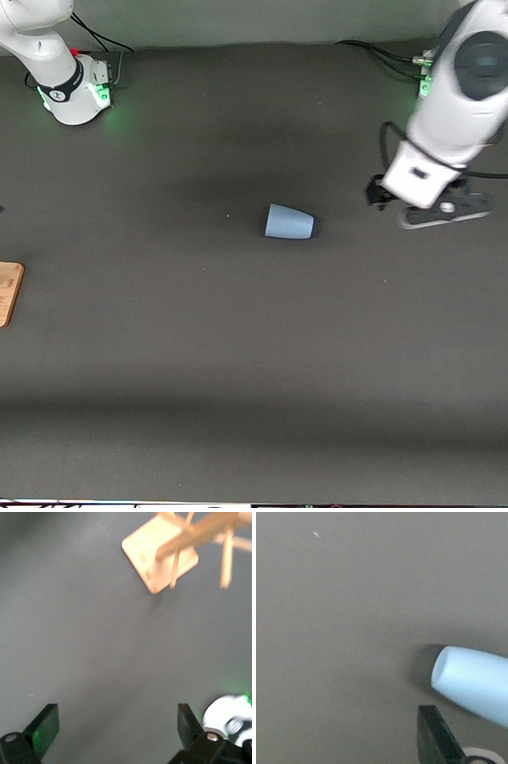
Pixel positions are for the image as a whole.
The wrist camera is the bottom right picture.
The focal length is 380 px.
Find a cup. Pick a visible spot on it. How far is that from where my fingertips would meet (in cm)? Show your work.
Where the fingertips would meet: pixel (309, 731), depth ≈ 16.4 cm
Cup: pixel (488, 688), depth ≈ 40.6 cm
Ahead = object depth - fingertip depth = 40.6 - 16.4 = 24.2 cm
Right of the fingertips ≈ 17.8 cm
Down from the fingertips ≈ 4.5 cm
Distance = sqrt(ahead^2 + right^2 + down^2) = sqrt(24.2^2 + 17.8^2 + 4.5^2) = 30.4 cm
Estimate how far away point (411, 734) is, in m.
0.498
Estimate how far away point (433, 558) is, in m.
0.451
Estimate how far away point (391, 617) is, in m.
0.470
